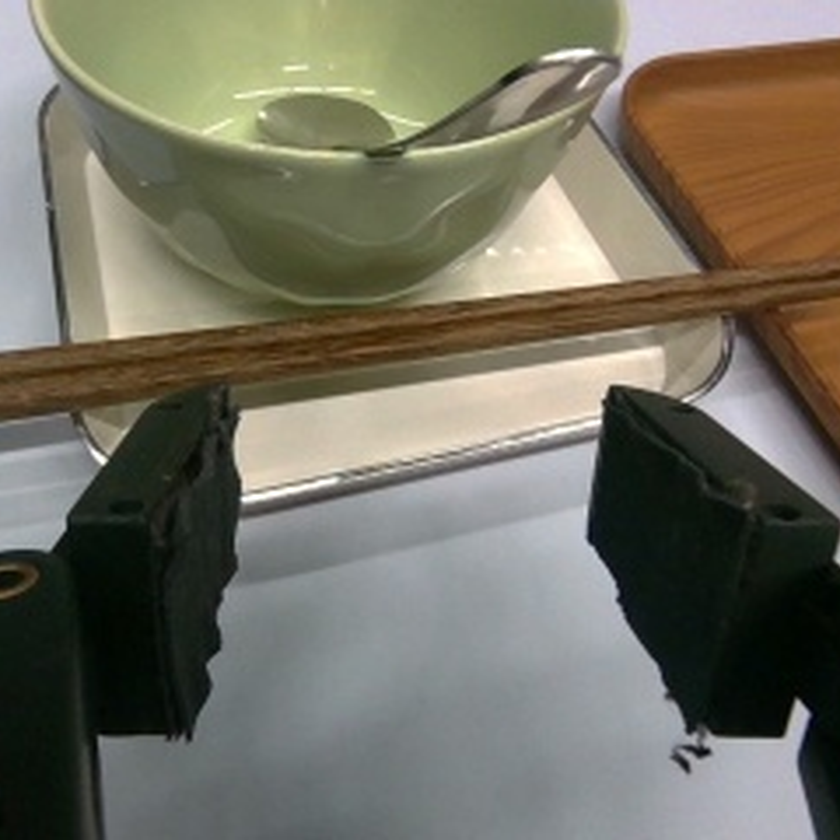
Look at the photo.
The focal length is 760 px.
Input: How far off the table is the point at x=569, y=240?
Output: Roughly 0.0 cm
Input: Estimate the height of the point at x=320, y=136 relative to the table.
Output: Roughly 1.8 cm
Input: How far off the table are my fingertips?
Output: Roughly 5.4 cm
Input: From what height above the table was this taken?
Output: Roughly 14.7 cm
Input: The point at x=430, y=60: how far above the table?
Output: Roughly 2.9 cm
